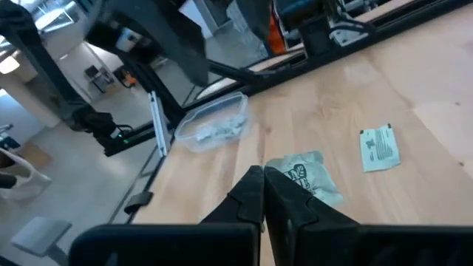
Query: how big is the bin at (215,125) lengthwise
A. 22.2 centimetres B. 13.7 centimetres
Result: B
